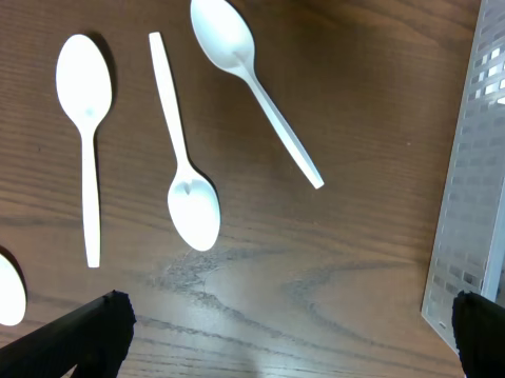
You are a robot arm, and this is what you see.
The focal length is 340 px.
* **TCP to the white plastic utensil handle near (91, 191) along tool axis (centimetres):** 15.8
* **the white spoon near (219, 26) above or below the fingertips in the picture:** above
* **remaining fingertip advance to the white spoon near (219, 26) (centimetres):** 21.2
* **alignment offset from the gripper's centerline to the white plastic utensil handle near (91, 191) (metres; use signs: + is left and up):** +0.148, -0.041
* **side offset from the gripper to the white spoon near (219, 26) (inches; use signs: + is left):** +2.1
